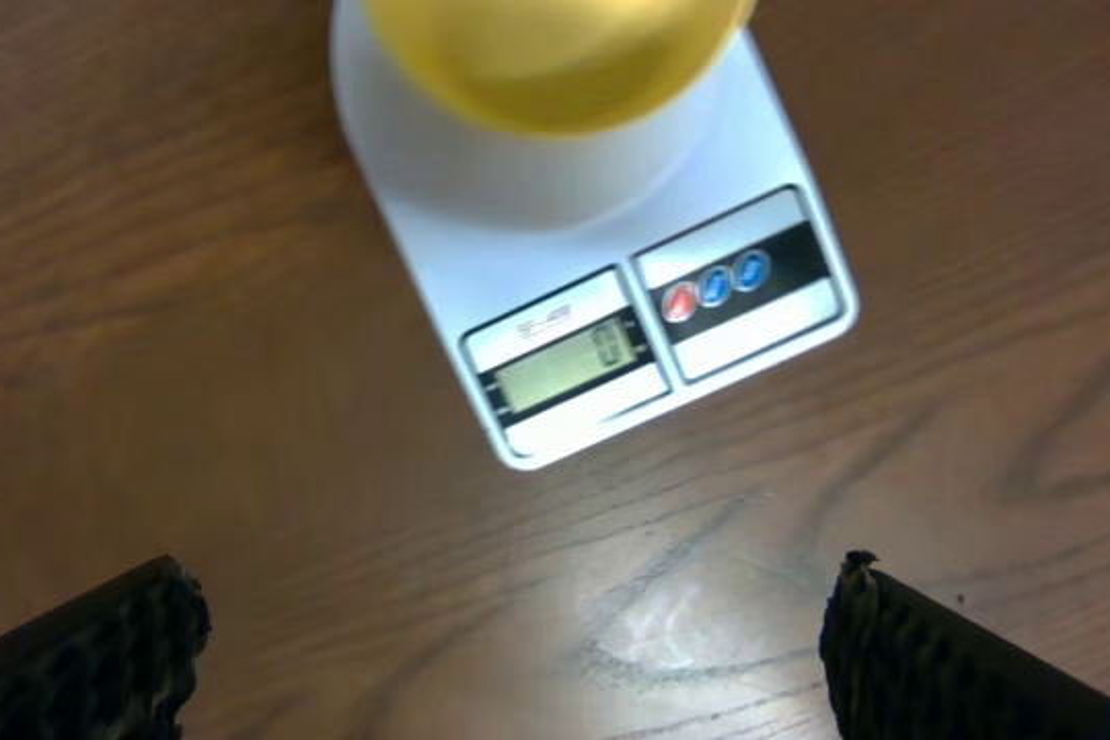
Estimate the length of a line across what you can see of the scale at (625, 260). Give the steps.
Real size: about 15.2 cm
Opposite edges: (401, 251), (772, 88)
Size in the image = sqrt((772 - 401)^2 + (251 - 88)^2) = 405 px
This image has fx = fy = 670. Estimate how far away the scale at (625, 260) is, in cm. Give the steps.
Depth = focal length * real size / size in the image = 670 * 15.2 / 405 = 25.1 cm
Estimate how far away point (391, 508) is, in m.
0.287
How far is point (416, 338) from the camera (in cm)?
28.3
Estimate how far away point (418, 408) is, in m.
0.284
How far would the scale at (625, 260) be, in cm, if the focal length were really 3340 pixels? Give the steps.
Depth = focal length * real size / size in the image = 3340 * 15.2 / 405 = 125.4 cm
